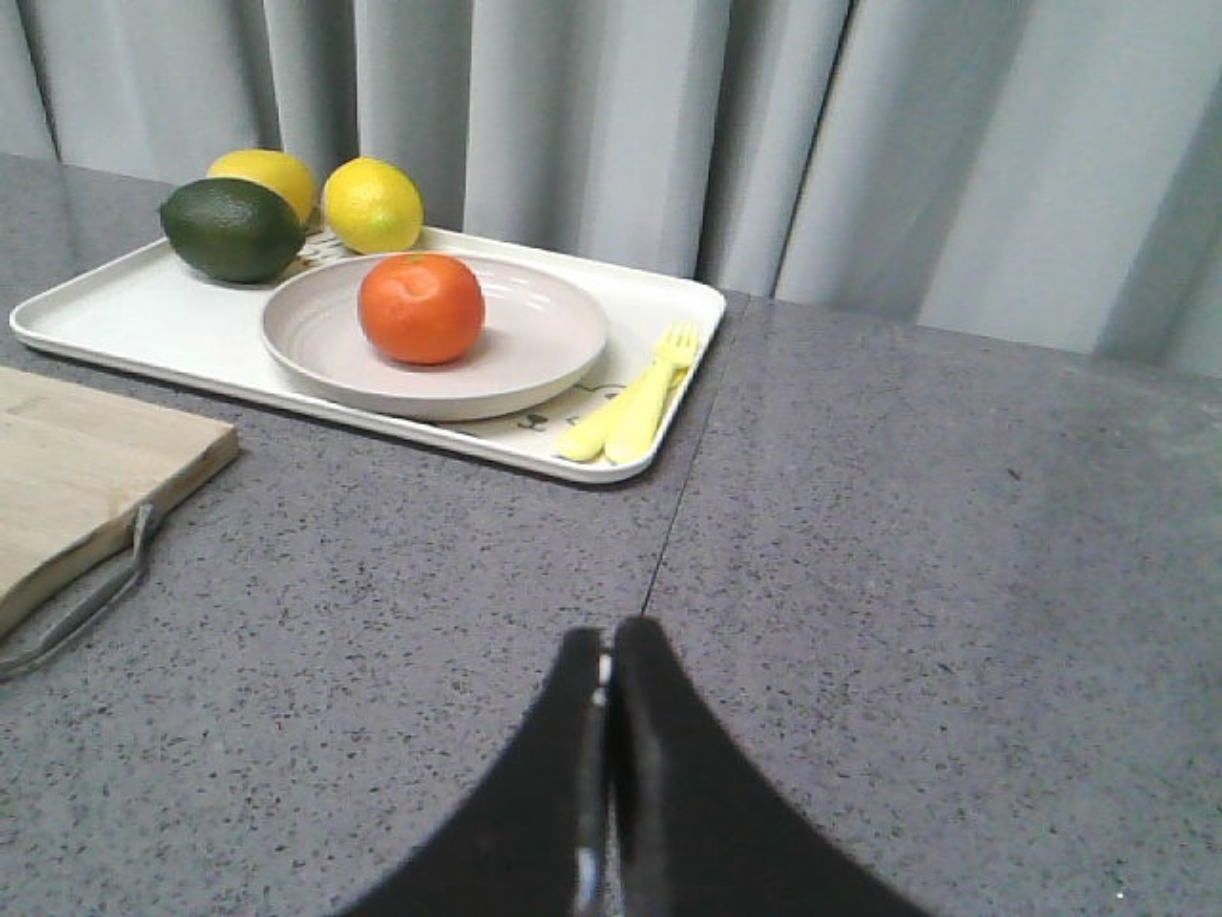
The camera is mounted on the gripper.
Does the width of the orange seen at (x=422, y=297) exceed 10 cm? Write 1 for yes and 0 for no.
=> 0
